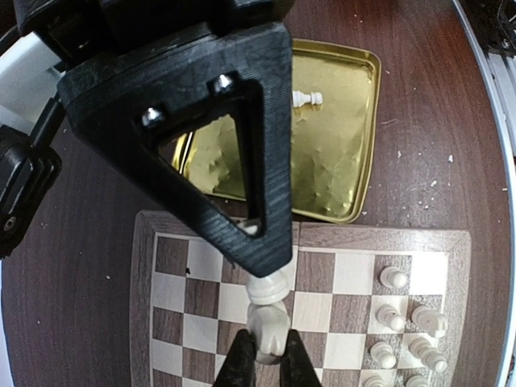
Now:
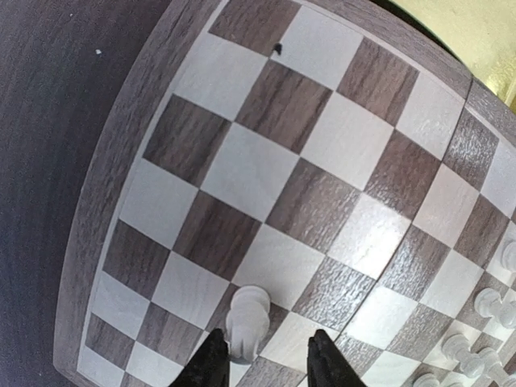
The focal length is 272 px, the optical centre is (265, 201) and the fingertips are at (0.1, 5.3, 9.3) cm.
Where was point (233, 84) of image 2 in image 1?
[176, 295]
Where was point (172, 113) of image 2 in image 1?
[157, 315]
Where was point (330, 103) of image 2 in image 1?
[221, 289]
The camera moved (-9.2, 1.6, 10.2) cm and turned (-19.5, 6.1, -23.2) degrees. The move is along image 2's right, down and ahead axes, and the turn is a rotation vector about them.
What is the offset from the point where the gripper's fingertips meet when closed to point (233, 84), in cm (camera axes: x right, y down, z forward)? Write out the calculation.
Match in image 1: (176, 295)
Lens distortion: too large to triangulate
Depth ~ 10.3 cm
Right of the camera ~ -1.3 cm
Down from the camera ~ -4.8 cm
Offset = (right, down, depth) - fingertips = (-1.3, -4.8, 10.3) - (0.1, 5.3, 9.3) = (-1.4, -10.1, 1.0) cm
Would closing now pinch that exact spot? no
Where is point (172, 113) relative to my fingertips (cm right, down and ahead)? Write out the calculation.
Match in image 1: (157, 315)
Lens distortion: too large to triangulate
Depth ~ 10.5 cm
Right of the camera ~ -3.9 cm
Down from the camera ~ -3.7 cm
Offset = (right, down, depth) - fingertips = (-3.9, -3.7, 10.5) - (0.1, 5.3, 9.3) = (-4.0, -9.0, 1.2) cm
Would closing now pinch that exact spot? no
